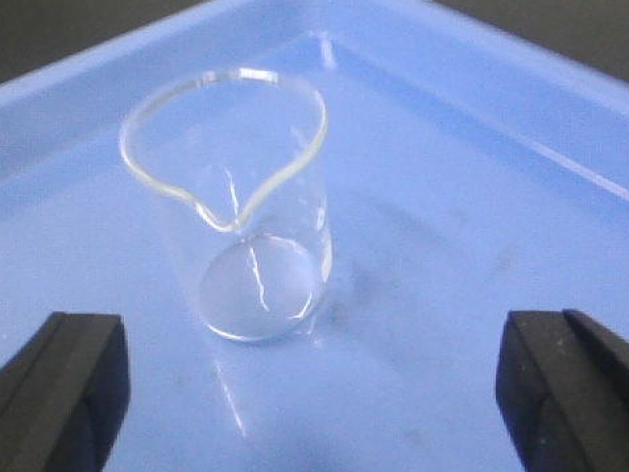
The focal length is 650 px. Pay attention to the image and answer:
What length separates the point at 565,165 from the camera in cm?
25.7

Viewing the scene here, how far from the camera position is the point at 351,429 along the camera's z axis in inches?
7.93

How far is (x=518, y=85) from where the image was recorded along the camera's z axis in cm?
26.4

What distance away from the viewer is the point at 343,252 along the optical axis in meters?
0.249

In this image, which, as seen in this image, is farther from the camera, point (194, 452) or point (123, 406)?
point (194, 452)

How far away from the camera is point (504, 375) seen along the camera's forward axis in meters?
0.109

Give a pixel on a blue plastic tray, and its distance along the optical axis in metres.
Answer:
[517,86], 0.265 metres

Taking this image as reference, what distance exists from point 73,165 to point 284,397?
14.5cm

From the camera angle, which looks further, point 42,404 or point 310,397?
point 310,397

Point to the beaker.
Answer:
(231,206)

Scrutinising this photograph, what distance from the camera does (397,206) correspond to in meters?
0.263

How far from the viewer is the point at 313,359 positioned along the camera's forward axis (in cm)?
21.8

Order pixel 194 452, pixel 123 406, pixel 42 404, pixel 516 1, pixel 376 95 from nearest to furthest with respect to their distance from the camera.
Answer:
pixel 42 404
pixel 123 406
pixel 194 452
pixel 376 95
pixel 516 1

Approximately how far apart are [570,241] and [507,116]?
61 millimetres

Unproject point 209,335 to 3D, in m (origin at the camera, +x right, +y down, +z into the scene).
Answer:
(-0.036, 0.034, 0.227)

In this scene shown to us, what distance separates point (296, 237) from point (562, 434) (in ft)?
0.579

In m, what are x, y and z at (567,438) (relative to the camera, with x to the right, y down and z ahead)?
(0.032, 0.026, 0.085)

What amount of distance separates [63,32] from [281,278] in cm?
23.9

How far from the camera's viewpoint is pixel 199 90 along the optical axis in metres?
0.212
